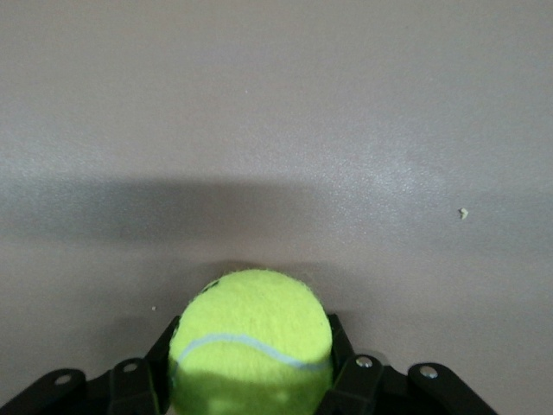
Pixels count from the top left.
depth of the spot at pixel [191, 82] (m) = 0.159
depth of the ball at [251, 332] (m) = 0.116
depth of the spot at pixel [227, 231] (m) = 0.163
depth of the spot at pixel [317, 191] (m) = 0.163
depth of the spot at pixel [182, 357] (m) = 0.118
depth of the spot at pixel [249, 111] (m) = 0.161
